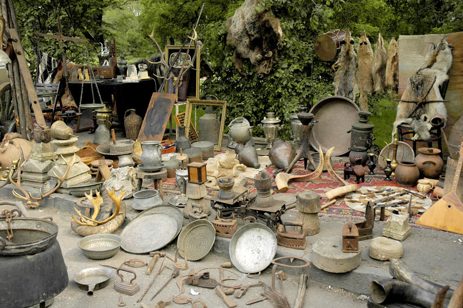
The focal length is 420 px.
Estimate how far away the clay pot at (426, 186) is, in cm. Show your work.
Edges: (416, 186), (434, 186)
Actual size across the view ≈ 24.3 cm
Size in the image = 434 - 416 = 18 px
Depth = focal length * actual size / size in the image = 420 * 24.3 / 18 = 567.0 cm
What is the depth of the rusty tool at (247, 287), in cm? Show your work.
Edges: (234, 296), (263, 282)
Actual size across the view ≈ 31.1 cm
Size in the image = sqrt((263 - 234)^2 + (296 - 282)^2) = 32 px
Depth = focal length * actual size / size in the image = 420 * 31.1 / 32 = 408.2 cm
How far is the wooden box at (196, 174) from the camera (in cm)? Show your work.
Edges: (197, 162), (197, 183)
Actual size across the view ≈ 27.2 cm
Size in the image = 183 - 162 = 21 px
Depth = focal length * actual size / size in the image = 420 * 27.2 / 21 = 544.0 cm
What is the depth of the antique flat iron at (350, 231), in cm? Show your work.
Edges: (350, 215), (350, 252)
Actual size across the view ≈ 36.2 cm
Size in the image = 252 - 215 = 37 px
Depth = focal length * actual size / size in the image = 420 * 36.2 / 37 = 410.9 cm
